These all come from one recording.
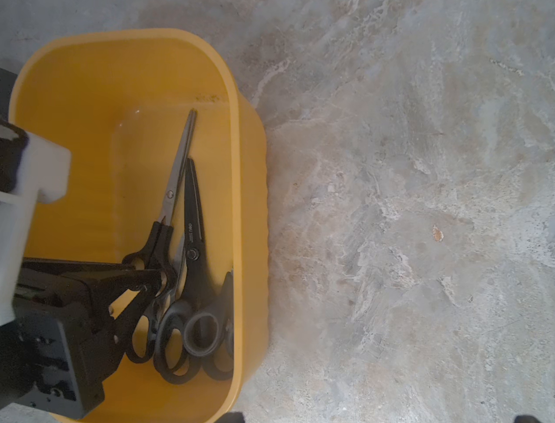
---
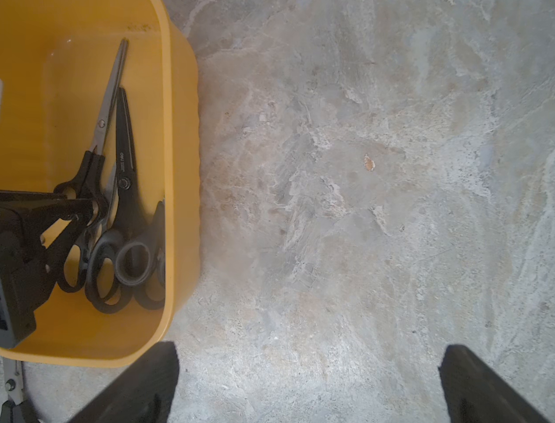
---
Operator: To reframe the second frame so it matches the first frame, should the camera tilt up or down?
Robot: up
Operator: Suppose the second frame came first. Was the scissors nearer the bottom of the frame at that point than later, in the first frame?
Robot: no
